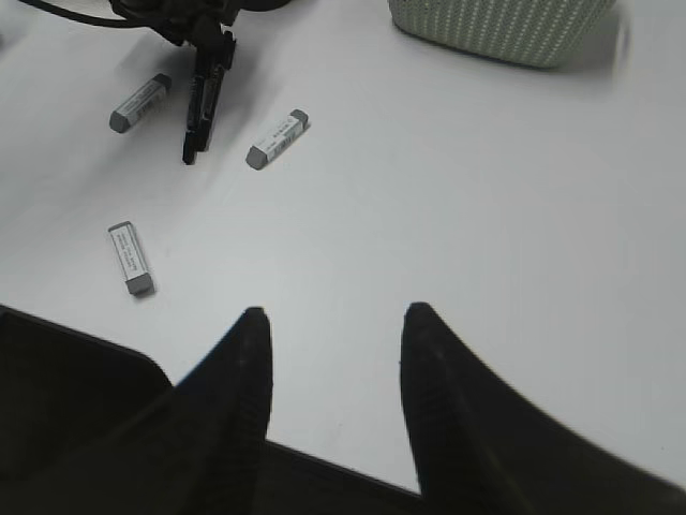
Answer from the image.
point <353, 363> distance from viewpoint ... 13.1 inches
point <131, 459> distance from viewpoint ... 2.5 inches
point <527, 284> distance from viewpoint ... 14.4 inches
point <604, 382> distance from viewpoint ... 13.1 inches
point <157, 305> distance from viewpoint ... 13.7 inches
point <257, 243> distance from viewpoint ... 14.7 inches
